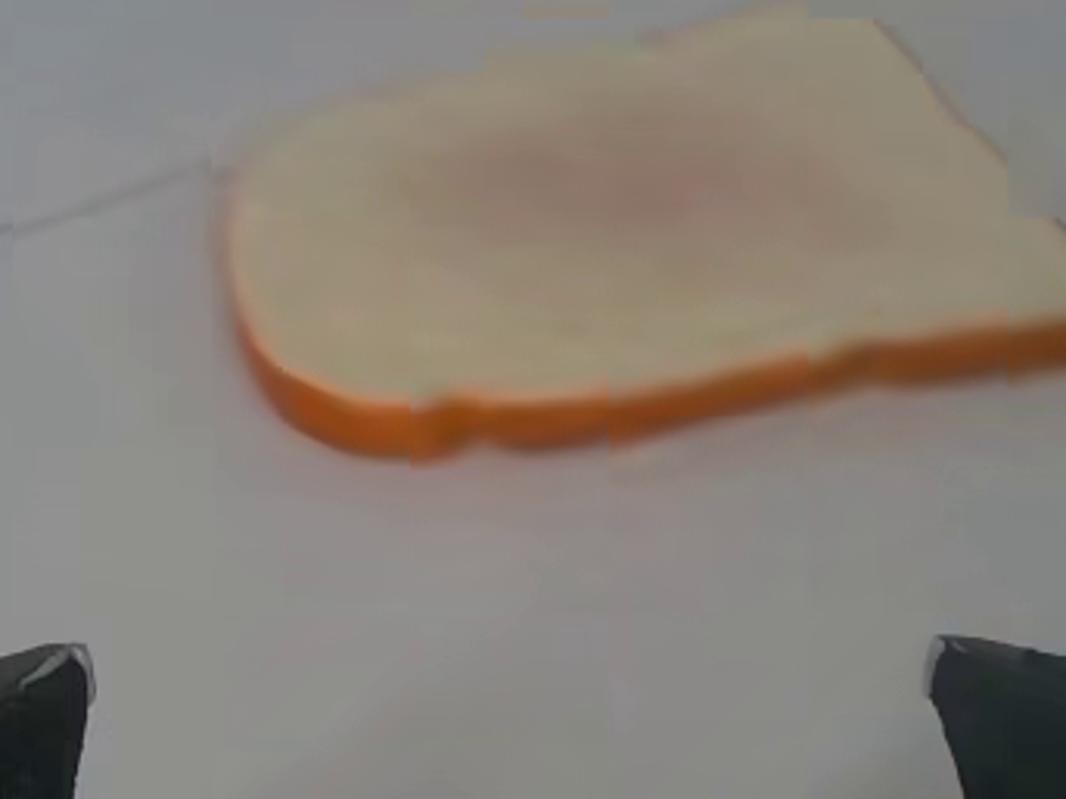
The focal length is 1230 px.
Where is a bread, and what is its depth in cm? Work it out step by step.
Pixel: (629, 240)
Edge pixels: (231, 300), (1009, 172)
Size in pixels = sqrt((1009 - 231)**2 + (300 - 172)**2) = 788 px
Physical size ~ 13.9 cm
Depth = focal length * physical size / size in pixels = 1230 * 13.9 / 788 = 21.7 cm
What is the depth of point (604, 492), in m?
0.186
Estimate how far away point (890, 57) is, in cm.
24.4
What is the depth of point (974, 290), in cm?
19.4
